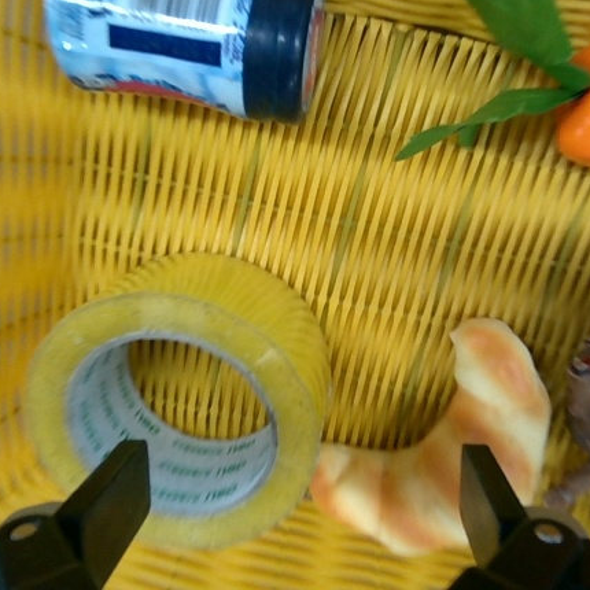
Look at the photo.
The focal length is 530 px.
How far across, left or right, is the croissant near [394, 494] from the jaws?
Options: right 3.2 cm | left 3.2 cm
right 3.2 cm
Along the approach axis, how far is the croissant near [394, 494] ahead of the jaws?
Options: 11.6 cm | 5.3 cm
5.3 cm
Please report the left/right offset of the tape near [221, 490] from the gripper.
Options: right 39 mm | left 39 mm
left 39 mm
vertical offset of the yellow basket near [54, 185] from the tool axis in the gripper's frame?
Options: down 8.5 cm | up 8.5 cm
up 8.5 cm
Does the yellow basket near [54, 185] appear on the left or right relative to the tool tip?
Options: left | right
left
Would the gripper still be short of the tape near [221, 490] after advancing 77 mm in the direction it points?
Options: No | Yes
No
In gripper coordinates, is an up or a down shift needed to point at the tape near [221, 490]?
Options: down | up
down
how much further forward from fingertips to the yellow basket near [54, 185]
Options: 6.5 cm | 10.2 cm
6.5 cm
